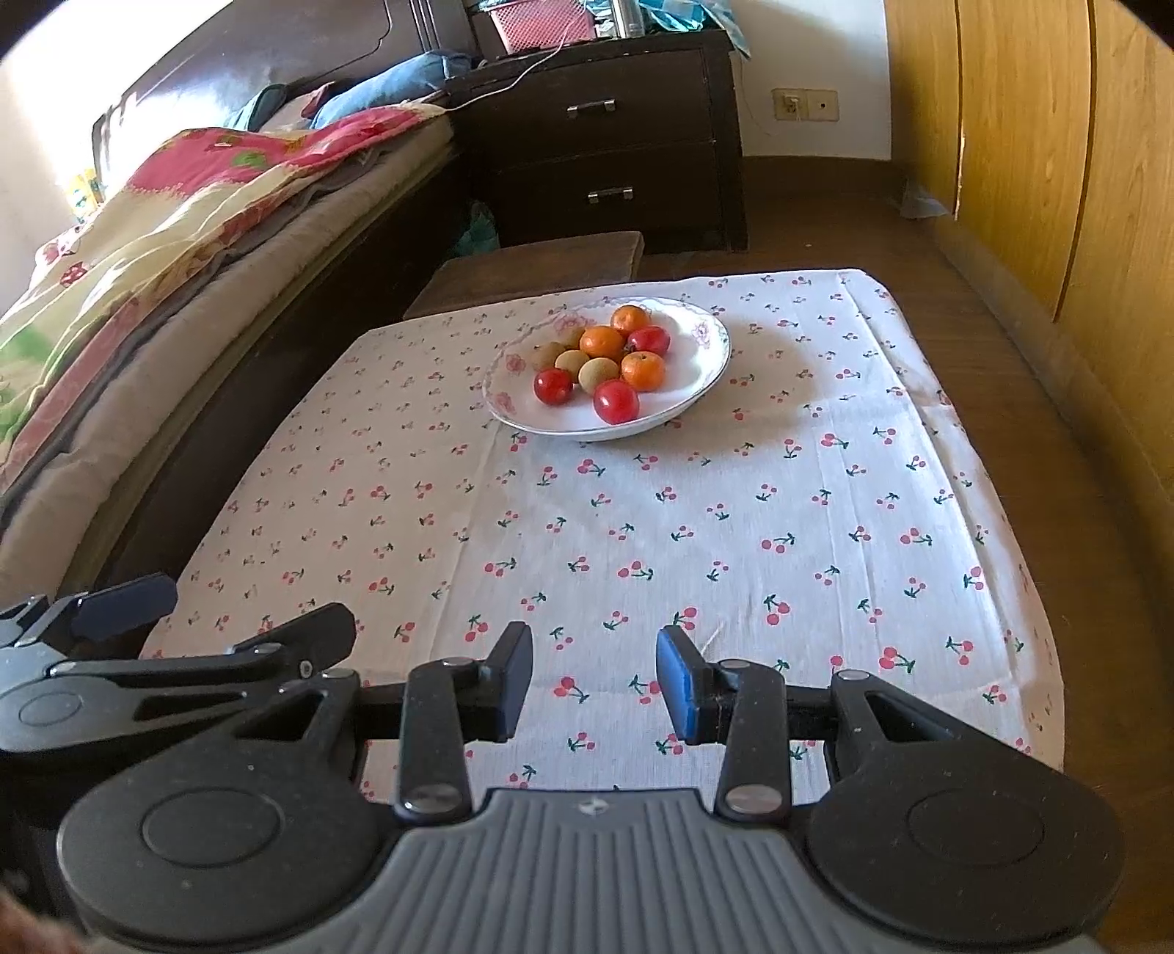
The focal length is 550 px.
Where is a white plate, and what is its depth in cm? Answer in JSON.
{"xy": [698, 352], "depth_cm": 40.4}
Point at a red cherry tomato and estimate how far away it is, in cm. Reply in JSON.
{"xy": [617, 402], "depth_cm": 35.8}
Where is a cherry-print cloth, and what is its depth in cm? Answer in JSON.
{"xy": [817, 521], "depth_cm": 29.5}
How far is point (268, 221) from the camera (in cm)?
52.3
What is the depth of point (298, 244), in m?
0.541
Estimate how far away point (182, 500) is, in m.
0.395
